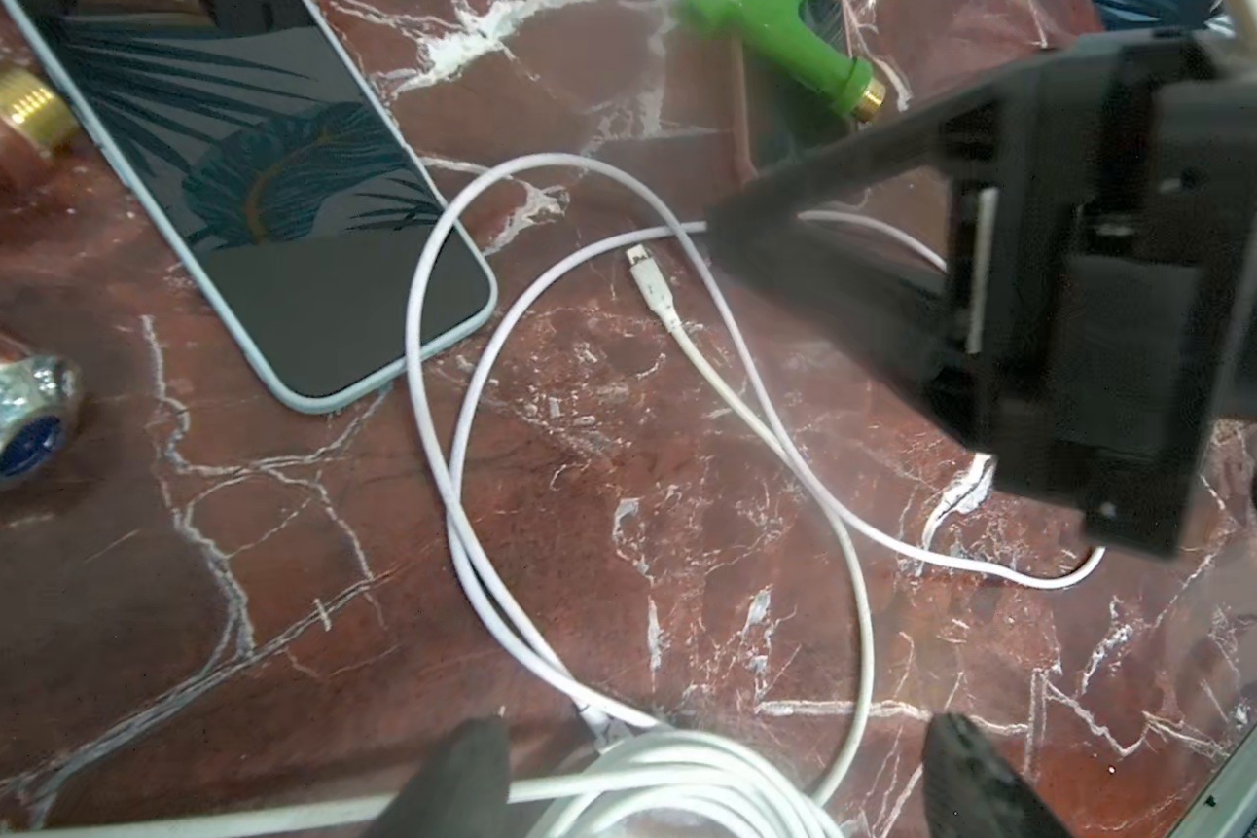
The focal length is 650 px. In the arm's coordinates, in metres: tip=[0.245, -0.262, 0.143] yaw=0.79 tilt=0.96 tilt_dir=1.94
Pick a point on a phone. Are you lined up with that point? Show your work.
Phone: pixel (190, 52)
Where the gripper would land if lowered straight down: (496, 694)
Gap right in the picture ~ -0.117 m
Gap up in the picture ~ 0.173 m
Picture right, in the arm's axes = (cos(yaw), sin(yaw)) = (cos(0.79), sin(0.79)) = (0.704, 0.710)
Picture up, in the arm's axes = (-sin(yaw), cos(yaw)) = (-0.710, 0.704)
Move = gap right * picture right + gap up * picture up = -0.117 * (0.704, 0.710) + 0.173 * (-0.710, 0.704) = (-0.205, 0.039) m
New position = tip + move = (0.245, -0.262) + (-0.205, 0.039) = (0.040, -0.223) m
Distance to move = sqrt((-0.205)**2 + 0.039**2) = 0.209 m
Lined up (within 0.02 m)? 0.209 >= 0.02, so no
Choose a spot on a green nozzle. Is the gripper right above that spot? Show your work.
Green nozzle: pixel (747, 3)
Where the gripper would land if lowered straight down: (496, 694)
Gap right in the picture ~ 0.076 m
Gap up in the picture ~ 0.276 m
Picture right, in the arm's axes = (cos(yaw), sin(yaw)) = (cos(0.79), sin(0.79)) = (0.704, 0.710)
Picture up, in the arm's axes = (-sin(yaw), cos(yaw)) = (-0.710, 0.704)
Move = gap right * picture right + gap up * picture up = 0.076 * (0.704, 0.710) + 0.276 * (-0.710, 0.704) = (-0.142, 0.248) m
New position = tip + move = (0.245, -0.262) + (-0.142, 0.248) = (0.103, -0.014) m
Distance to move = sqrt((-0.142)**2 + 0.248**2) = 0.286 m
Lined up (within 0.02 m)? 0.286 >= 0.02, so no
